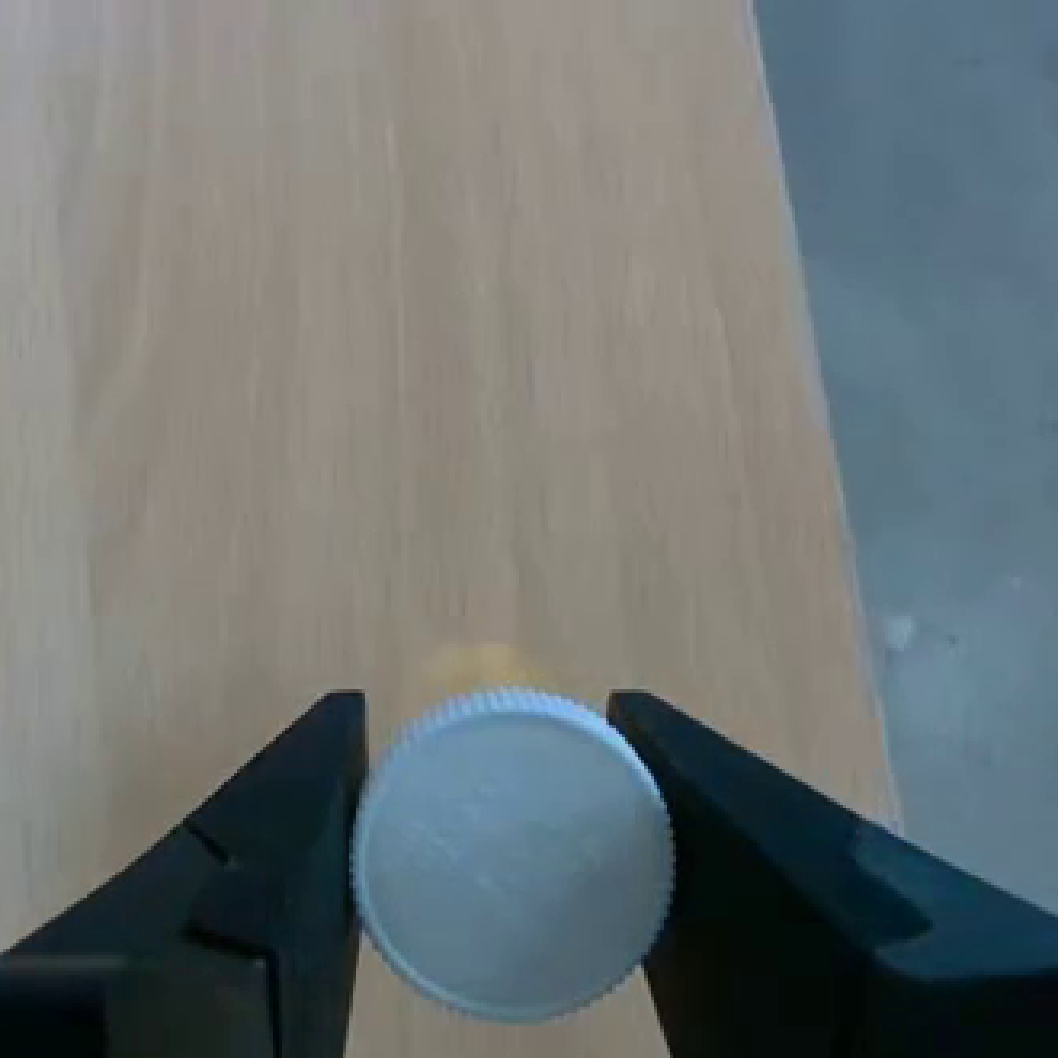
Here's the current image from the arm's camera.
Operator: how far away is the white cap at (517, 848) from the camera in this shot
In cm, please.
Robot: Approx. 8.1 cm.
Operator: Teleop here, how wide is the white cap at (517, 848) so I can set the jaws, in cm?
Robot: Approx. 2.5 cm.
